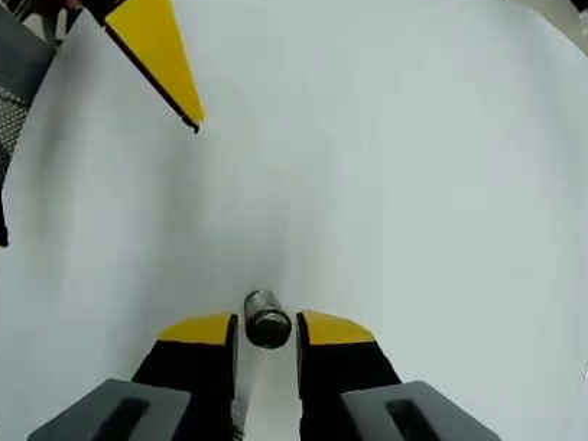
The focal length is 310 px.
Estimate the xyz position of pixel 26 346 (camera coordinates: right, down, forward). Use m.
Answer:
(-0.156, 0.085, 0.121)

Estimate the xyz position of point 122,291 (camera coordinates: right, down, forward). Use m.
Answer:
(-0.089, 0.040, 0.140)

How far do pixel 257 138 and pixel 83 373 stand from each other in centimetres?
17.2

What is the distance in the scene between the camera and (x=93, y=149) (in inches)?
5.78

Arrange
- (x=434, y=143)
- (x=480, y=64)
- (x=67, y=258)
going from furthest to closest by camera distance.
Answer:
(x=480, y=64), (x=434, y=143), (x=67, y=258)

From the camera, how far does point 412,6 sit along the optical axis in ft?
0.684

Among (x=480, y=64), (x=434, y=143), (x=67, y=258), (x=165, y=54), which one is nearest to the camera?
(x=165, y=54)

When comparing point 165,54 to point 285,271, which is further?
point 285,271

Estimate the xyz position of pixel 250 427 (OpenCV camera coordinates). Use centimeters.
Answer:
(-2.0, 11.6, 14.1)

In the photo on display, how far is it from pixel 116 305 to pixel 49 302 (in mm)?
45

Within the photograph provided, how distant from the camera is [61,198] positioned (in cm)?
14.0

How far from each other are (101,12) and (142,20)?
0.046ft

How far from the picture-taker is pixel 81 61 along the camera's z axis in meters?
0.152

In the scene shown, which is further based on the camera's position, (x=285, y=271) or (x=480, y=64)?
(x=480, y=64)

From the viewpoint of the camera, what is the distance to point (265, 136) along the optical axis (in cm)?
16.6

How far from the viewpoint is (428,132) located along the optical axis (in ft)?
0.614

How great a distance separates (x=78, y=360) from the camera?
0.129 metres

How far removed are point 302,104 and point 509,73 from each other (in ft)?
0.747

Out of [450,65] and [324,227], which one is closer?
[324,227]

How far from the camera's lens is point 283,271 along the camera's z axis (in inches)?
6.20

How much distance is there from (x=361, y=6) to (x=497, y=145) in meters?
0.154

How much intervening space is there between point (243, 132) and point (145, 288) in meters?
0.101

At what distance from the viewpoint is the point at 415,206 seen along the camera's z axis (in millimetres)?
177
